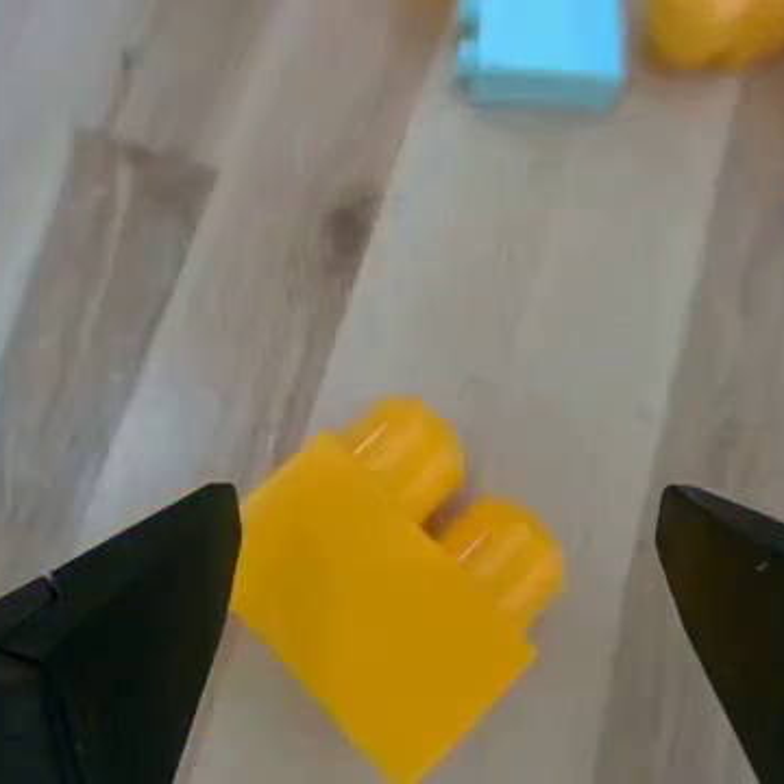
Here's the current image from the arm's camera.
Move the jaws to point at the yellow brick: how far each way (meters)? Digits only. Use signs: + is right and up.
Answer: [-0.010, -0.026]
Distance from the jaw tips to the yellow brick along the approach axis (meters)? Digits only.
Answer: 0.023
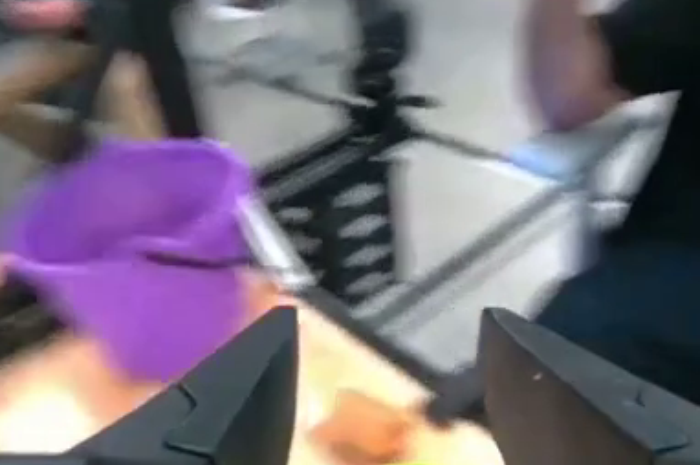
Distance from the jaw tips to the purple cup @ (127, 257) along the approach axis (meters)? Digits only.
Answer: 0.214
